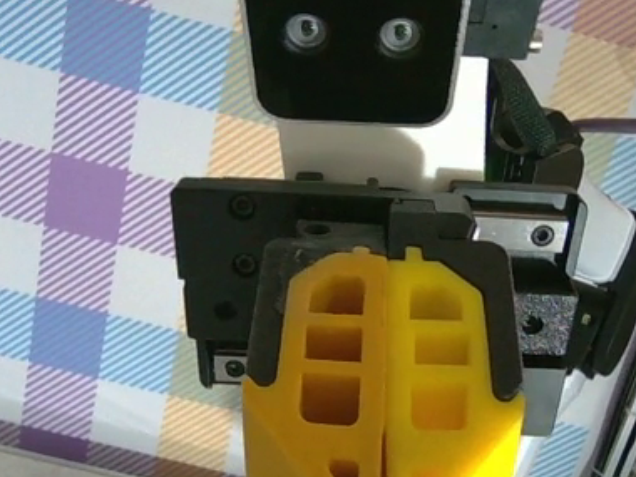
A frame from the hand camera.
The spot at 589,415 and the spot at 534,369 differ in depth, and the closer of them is the spot at 534,369.
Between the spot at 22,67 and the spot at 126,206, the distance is 18.1 centimetres.
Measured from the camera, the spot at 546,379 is 16.5 centimetres away.
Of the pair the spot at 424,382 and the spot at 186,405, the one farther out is the spot at 186,405.
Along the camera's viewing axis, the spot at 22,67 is 76.4 centimetres out.
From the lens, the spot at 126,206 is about 78.4 centimetres away.
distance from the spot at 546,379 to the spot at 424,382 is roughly 6.9 centimetres
